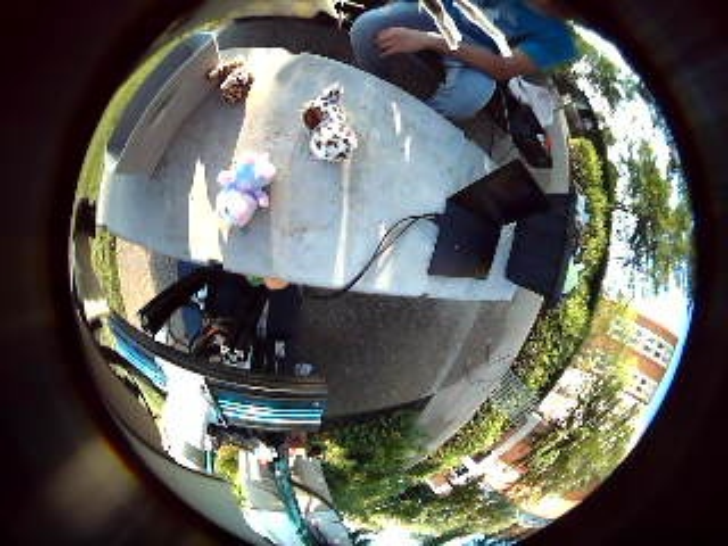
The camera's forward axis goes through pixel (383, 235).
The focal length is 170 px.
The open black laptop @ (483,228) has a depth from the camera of 58 cm.
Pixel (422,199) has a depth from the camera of 46 cm.
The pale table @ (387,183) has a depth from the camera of 42 cm.
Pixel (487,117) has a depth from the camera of 109 cm.
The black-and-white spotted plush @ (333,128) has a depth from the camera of 26 cm.
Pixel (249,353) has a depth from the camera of 26 cm.
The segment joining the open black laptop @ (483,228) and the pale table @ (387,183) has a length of 42 cm.
